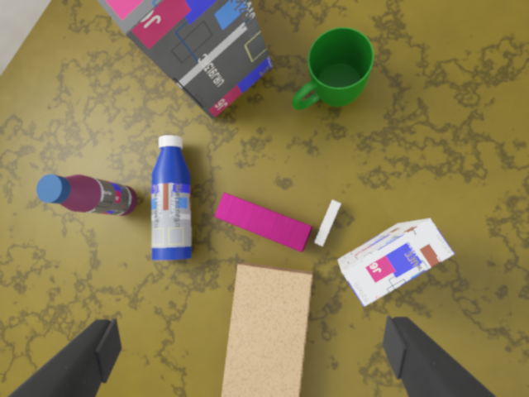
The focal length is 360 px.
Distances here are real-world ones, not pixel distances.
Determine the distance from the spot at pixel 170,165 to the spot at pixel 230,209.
~0.093 meters

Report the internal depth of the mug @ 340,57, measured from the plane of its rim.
~0.071 meters

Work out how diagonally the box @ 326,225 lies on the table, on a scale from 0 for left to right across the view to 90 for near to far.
~66 deg

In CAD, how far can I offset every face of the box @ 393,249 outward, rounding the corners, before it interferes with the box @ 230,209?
~0.043 meters

